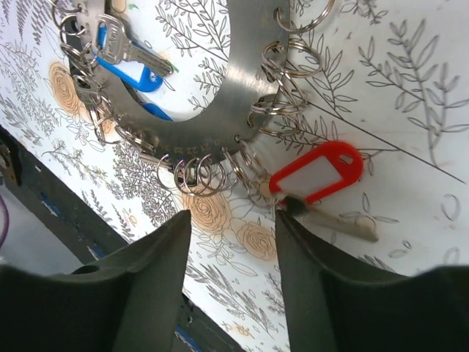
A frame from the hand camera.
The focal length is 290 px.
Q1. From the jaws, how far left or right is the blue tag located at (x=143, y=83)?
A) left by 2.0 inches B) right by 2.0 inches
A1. A

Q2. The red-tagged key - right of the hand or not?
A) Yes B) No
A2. A

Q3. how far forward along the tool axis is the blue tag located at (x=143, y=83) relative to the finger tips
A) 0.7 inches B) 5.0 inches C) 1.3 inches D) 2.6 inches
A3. D

